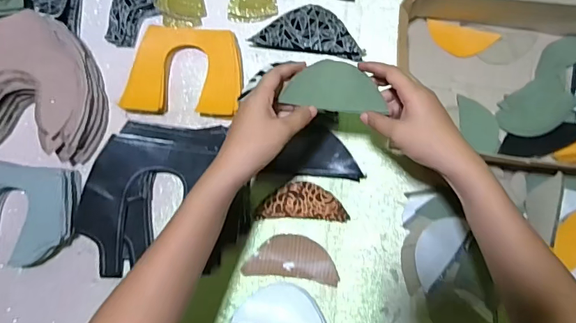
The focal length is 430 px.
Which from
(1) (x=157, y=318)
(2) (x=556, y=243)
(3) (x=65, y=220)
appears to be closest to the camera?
(1) (x=157, y=318)

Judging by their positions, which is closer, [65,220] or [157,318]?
[157,318]

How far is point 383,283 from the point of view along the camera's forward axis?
0.544 metres

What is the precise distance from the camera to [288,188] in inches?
22.09

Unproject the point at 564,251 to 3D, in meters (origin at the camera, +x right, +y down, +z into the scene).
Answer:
(0.353, 0.116, 0.515)

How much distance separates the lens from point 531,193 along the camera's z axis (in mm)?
511

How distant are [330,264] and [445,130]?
250 millimetres

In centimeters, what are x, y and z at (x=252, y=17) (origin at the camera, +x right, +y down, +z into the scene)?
(-4.9, -21.2, 62.1)

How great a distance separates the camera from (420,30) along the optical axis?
58.9cm

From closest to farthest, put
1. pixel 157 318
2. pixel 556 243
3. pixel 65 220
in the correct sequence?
pixel 157 318
pixel 556 243
pixel 65 220

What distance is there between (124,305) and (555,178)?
0.474m

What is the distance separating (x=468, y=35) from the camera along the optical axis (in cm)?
58.0

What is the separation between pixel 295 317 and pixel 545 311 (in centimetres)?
28.4

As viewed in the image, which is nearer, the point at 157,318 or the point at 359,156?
the point at 157,318

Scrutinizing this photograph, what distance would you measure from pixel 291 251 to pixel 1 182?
0.374 metres

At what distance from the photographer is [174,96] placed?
0.620m

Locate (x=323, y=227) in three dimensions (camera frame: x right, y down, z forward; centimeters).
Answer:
(5.0, 8.7, 56.6)

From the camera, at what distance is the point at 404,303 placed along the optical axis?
536 millimetres

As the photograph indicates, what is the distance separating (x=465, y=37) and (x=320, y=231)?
1.130ft

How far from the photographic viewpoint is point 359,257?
554mm

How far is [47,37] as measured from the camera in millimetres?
582

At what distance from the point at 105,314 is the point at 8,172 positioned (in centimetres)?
31.8
